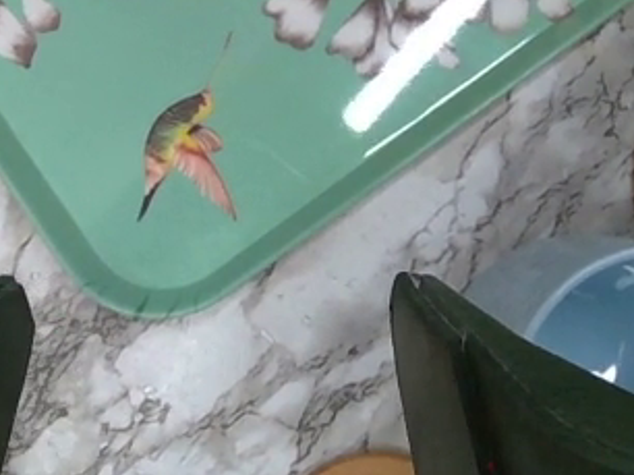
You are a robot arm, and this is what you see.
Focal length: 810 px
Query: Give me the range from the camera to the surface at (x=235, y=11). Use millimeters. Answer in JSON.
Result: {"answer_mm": 329}
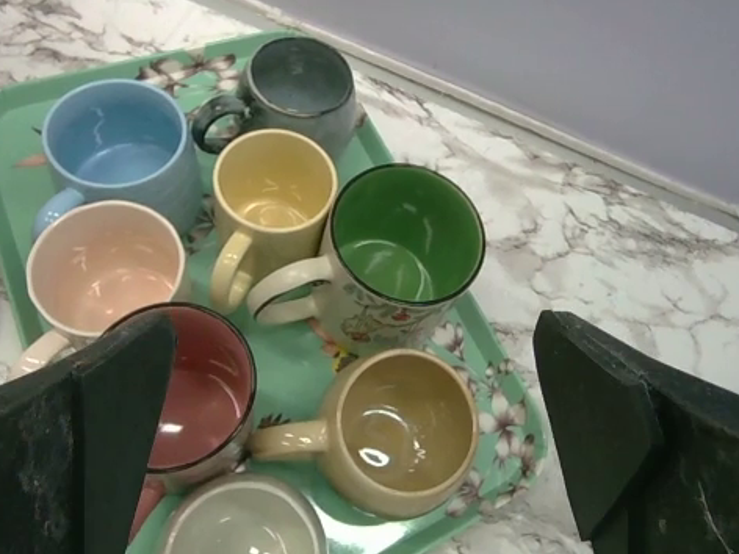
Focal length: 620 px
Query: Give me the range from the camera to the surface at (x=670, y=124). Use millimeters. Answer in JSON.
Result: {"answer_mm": 559}
